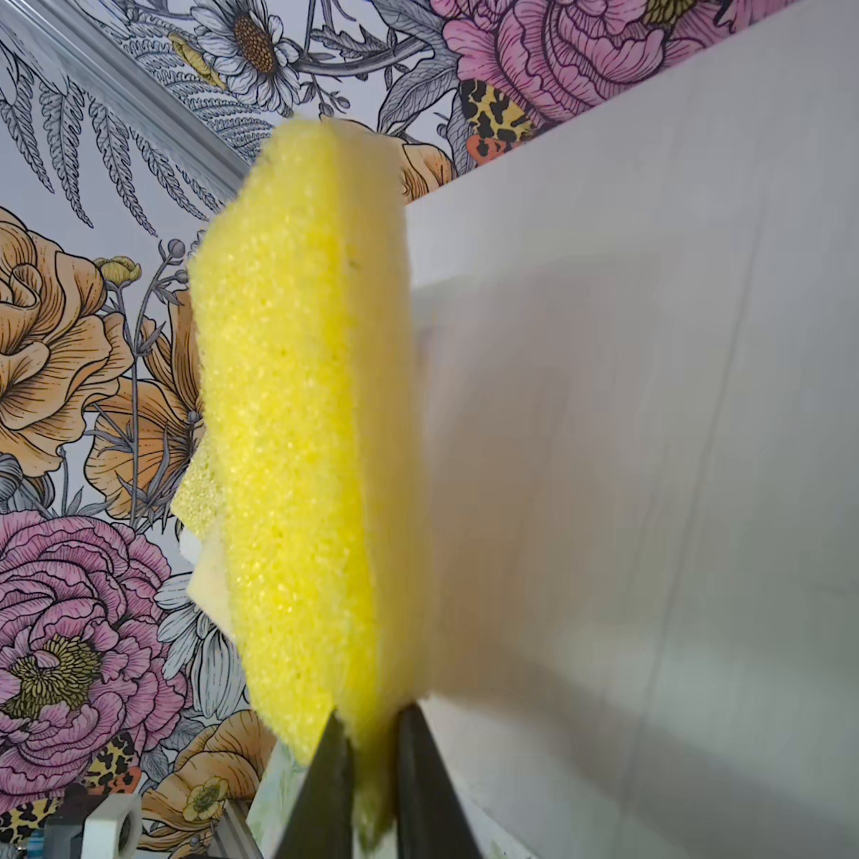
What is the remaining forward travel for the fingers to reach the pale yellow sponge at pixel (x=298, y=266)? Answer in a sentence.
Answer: To be level with the pale yellow sponge at pixel (x=298, y=266), the gripper must still advance 0.027 meters.
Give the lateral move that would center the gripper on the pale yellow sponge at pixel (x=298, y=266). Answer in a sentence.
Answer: Measured left/right from the fingertips, the pale yellow sponge at pixel (x=298, y=266) sits 0.012 meters left.
